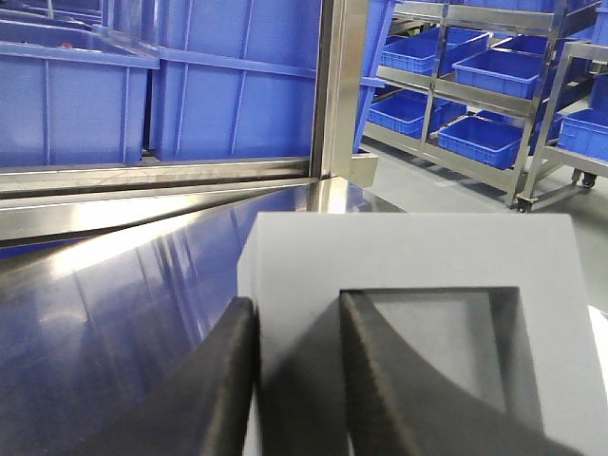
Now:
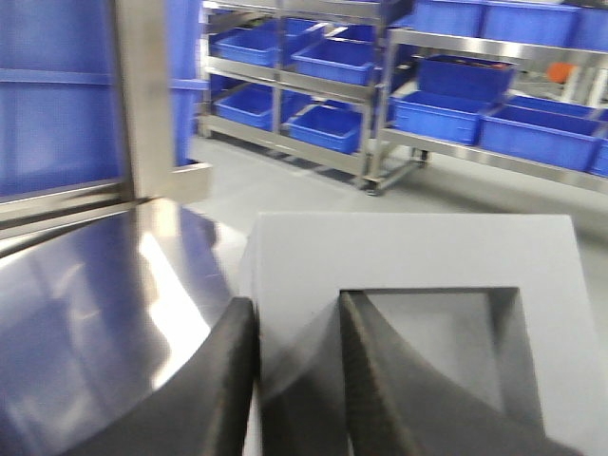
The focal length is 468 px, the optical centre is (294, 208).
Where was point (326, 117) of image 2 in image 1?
[480, 129]
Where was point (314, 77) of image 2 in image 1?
[473, 87]
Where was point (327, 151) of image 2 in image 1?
[477, 164]
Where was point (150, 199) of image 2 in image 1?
[329, 177]
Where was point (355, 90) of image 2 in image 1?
[517, 103]
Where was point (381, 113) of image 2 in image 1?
[543, 129]
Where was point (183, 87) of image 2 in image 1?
[366, 84]
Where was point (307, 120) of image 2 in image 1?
[458, 130]
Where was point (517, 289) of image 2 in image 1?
moved
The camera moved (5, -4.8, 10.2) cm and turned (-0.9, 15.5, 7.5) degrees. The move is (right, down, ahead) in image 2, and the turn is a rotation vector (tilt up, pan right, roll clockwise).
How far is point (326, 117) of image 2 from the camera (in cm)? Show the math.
Match in image 1: (480, 129)
Lens distortion: small
Without the rotation = (480, 129) rotated by (0.9, -15.5, -7.5) degrees = (334, 112)
Disparity in x = 334 - 326 = 8 px, too small to triangulate
Estimated depth ≈ 307.8 cm
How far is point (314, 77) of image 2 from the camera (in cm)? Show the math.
Match in image 1: (473, 87)
Lens distortion: small
Without the rotation = (473, 87) rotated by (0.9, -15.5, -7.5) degrees = (323, 73)
Disparity in x = 323 - 314 = 9 px, too small to triangulate
Estimated depth ≈ 271.3 cm
